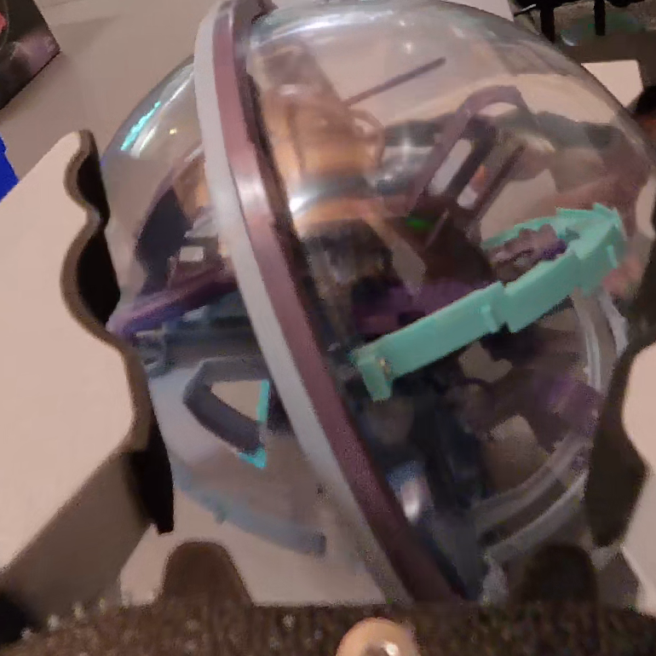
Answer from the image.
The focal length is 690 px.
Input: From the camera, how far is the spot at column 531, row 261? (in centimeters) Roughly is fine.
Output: The spot at column 531, row 261 sits about 12 cm away.
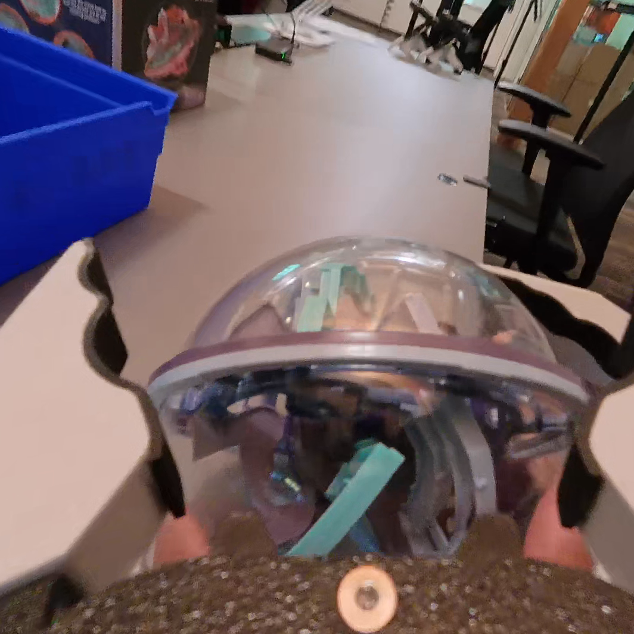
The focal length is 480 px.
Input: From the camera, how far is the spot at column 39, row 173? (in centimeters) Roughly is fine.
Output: The spot at column 39, row 173 sits about 30 cm away.
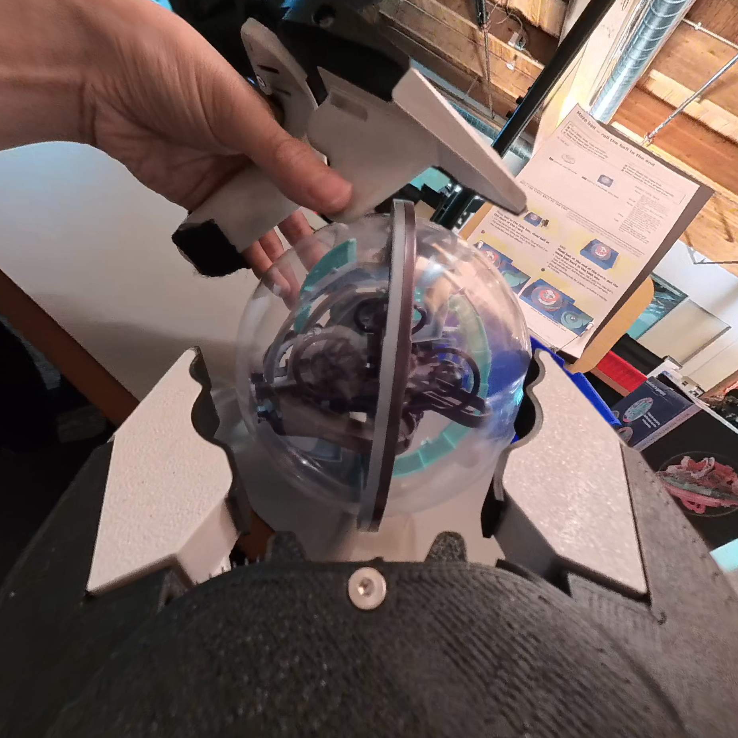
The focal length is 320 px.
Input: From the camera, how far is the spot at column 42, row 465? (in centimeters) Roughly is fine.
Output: The spot at column 42, row 465 sits about 18 cm away.
